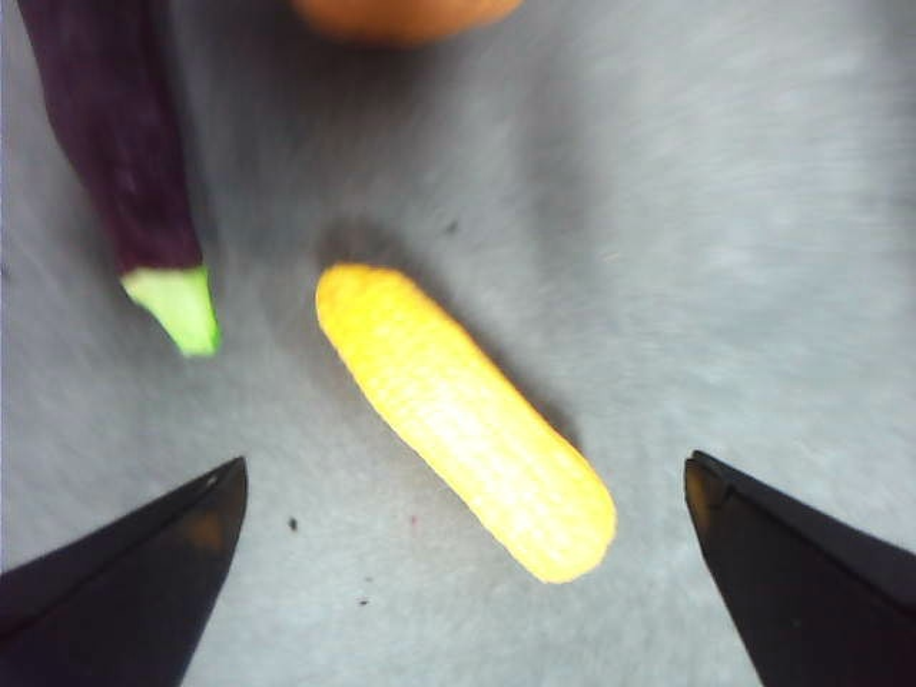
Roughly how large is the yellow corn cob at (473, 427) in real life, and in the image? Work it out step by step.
Physical size ≈ 13.3 cm
Opposite edges: (326, 271), (599, 561)
Apparent size = √((599 - 326)² + (561 - 271)²) = 398 px
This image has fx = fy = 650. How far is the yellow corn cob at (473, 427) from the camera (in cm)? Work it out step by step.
Distance from the camera = focal length · physical size / apparent size = 650 · 13.3 / 398 = 21.7 cm
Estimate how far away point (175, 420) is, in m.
0.224
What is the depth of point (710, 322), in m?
0.278
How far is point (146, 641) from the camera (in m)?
0.096
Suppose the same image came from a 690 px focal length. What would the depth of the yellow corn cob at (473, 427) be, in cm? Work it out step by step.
Distance from the camera = focal length · physical size / apparent size = 690 · 13.3 / 398 = 23.1 cm
